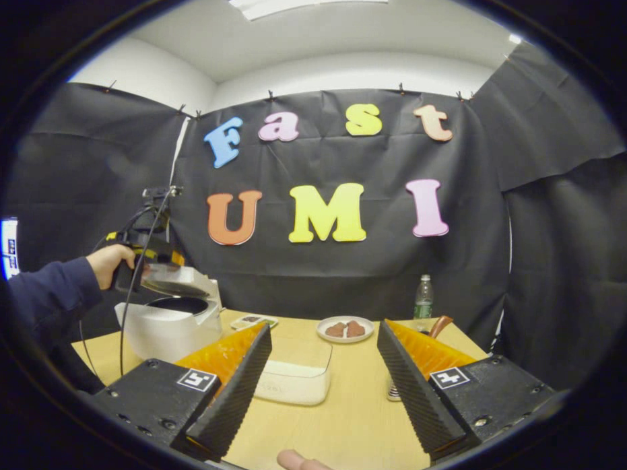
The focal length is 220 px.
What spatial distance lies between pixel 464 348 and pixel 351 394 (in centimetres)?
36.2

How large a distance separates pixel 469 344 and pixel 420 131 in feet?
3.637

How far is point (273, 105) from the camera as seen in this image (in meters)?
1.090

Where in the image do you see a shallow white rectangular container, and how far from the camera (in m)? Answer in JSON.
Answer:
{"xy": [295, 380], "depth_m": 0.297}

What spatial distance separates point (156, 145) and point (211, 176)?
1.759 feet

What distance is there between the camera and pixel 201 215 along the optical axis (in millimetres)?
1026

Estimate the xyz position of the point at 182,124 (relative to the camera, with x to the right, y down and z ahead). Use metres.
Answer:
(-0.859, -0.814, 1.034)

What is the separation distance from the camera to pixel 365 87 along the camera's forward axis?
106.5cm

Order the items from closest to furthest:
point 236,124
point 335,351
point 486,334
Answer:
point 335,351 → point 486,334 → point 236,124

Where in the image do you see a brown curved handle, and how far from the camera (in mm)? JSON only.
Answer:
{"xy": [440, 326], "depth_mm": 337}

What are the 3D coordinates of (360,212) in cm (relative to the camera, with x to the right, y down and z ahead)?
(21.1, -11.5, 94.9)

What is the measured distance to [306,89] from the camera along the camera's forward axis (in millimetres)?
1134

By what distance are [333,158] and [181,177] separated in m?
0.850

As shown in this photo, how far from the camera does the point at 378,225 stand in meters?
0.920

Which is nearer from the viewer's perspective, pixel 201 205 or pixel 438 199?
pixel 438 199

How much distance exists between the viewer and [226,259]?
1016 mm

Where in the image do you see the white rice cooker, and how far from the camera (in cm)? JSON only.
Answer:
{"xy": [171, 326], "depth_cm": 34.5}

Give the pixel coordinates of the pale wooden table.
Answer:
(353, 412)

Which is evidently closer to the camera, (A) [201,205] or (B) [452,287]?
(B) [452,287]

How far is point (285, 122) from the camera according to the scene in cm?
107.0

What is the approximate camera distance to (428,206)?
2.847ft
